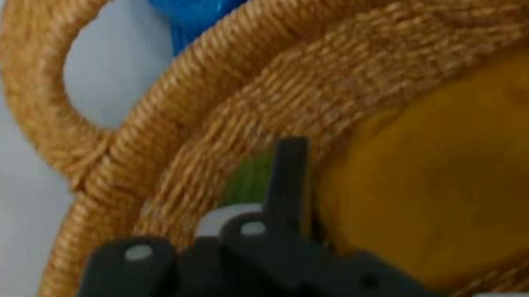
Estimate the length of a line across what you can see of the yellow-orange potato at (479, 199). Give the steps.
True size ≈ 5.1 cm
Opposite edges: (427, 92), (512, 266)
Size in pixels = √((512 - 427)² + (266 - 92)²) = 194 px
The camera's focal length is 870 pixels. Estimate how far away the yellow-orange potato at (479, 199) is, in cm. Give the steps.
Distance = focal length · true size / size in pixels = 870 · 5.1 / 194 = 22.9 cm
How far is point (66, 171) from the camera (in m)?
0.250
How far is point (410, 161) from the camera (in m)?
0.235
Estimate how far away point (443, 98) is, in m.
0.236
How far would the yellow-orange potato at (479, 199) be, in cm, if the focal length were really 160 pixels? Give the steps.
Distance = focal length · true size / size in pixels = 160 · 5.1 / 194 = 4.2 cm
